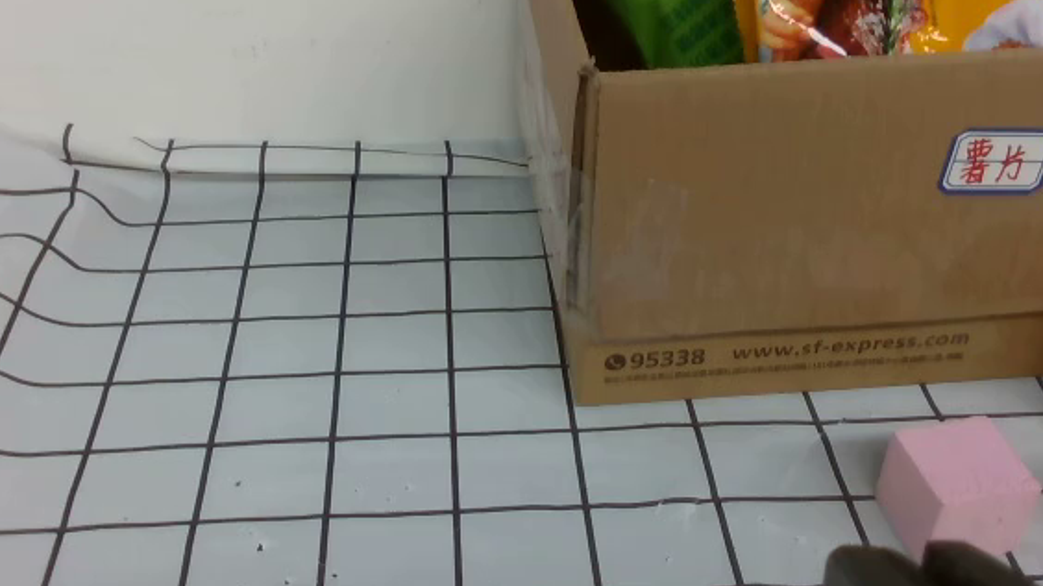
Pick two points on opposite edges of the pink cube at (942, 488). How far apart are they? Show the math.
Actual span: about 5.6 cm
Endpoints: (875, 490), (1040, 486)
Span in pixels = sqrt((1040 - 875)^2 + (490 - 486)^2) = 165 px
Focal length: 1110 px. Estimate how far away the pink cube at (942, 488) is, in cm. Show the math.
Depth = focal length * actual span / span in pixels = 1110 * 5.6 / 165 = 37.7 cm
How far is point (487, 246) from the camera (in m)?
0.563
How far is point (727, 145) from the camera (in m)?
0.380
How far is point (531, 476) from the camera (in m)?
0.440
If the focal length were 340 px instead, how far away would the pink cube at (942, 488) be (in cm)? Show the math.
Depth = focal length * actual span / span in pixels = 340 * 5.6 / 165 = 11.5 cm
